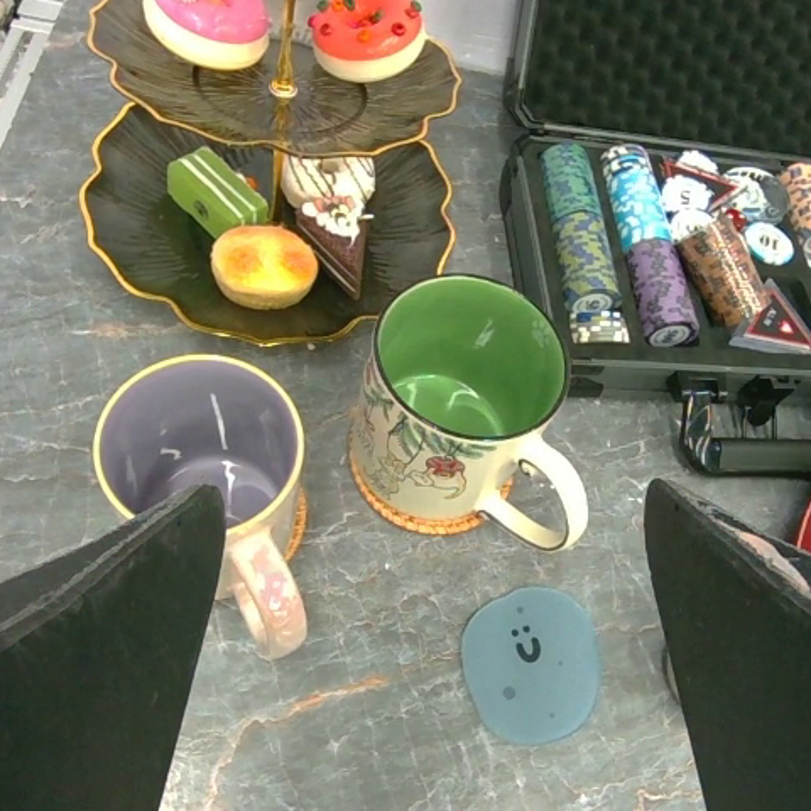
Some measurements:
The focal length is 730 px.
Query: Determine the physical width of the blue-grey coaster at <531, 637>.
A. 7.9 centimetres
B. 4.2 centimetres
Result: A.
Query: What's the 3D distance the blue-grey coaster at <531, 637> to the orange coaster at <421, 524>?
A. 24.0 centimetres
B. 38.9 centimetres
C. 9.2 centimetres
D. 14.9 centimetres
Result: C.
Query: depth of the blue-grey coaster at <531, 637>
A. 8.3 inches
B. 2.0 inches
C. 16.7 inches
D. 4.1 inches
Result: C.
